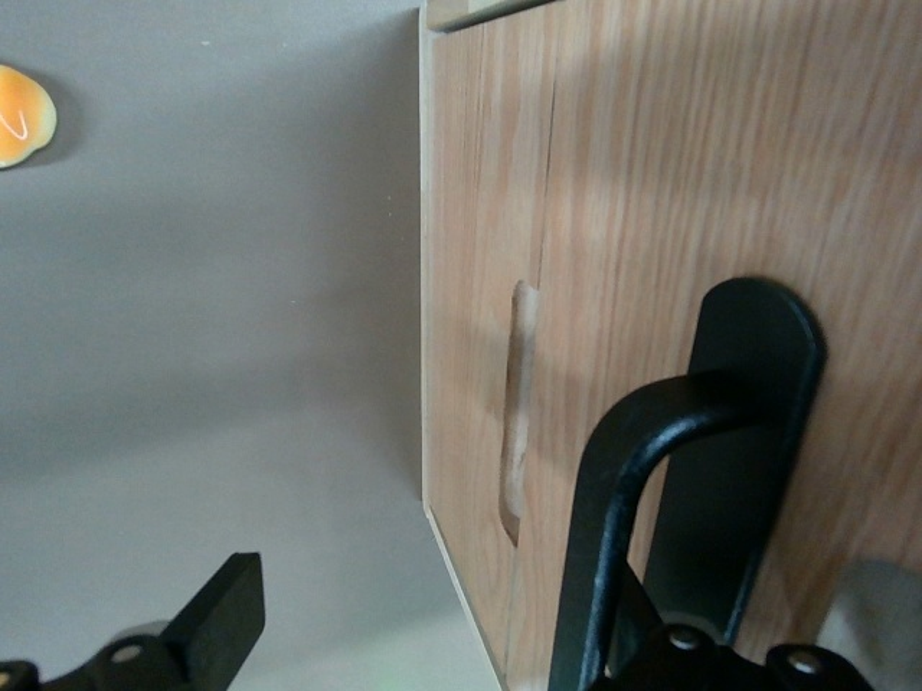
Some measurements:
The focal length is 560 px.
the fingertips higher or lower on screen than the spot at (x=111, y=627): higher
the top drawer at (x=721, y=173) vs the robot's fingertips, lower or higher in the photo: higher
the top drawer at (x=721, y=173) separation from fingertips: 0.12 m
